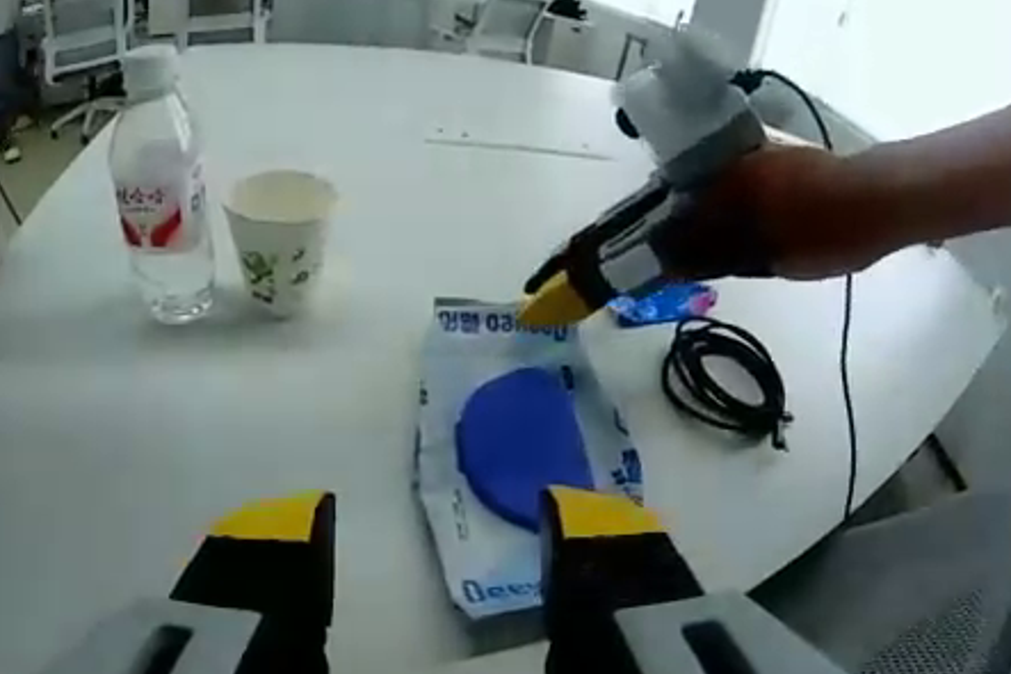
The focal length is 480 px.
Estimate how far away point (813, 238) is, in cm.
18.9
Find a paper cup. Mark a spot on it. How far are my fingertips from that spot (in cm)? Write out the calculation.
Where the fingertips would meet: at (429, 471), depth ~ 12.4 cm
Paper cup: at (270, 241), depth ~ 27.0 cm
Ahead = object depth - fingertip depth = 27.0 - 12.4 = 14.6 cm
Right of the fingertips ~ -9.6 cm
Down from the fingertips ~ -7.6 cm
Distance = sqrt(ahead**2 + right**2 + down**2) = sqrt(14.6**2 + (-9.6)**2 + (-7.6)**2) = 19.1 cm
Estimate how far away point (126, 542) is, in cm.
17.3
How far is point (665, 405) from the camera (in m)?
0.304
